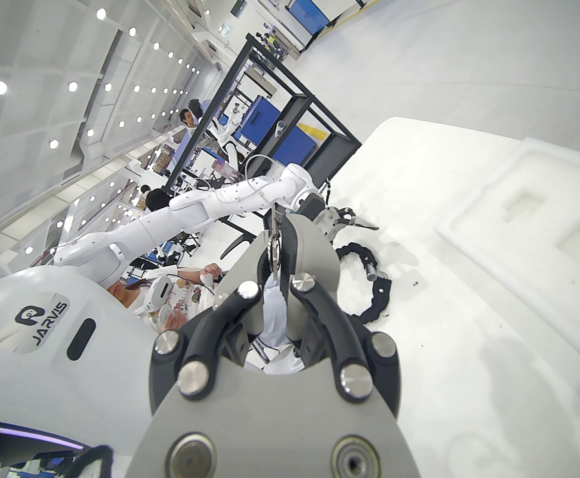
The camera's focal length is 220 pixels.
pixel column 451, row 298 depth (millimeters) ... 334
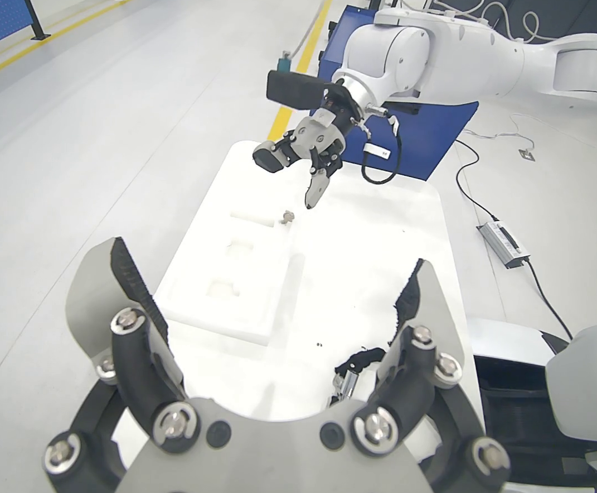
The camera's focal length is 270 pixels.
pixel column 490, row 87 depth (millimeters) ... 387
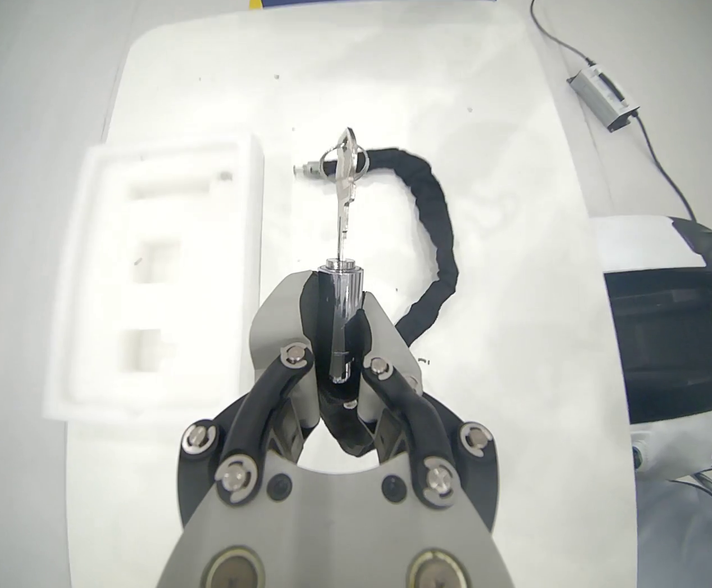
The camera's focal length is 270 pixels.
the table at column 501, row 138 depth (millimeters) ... 335
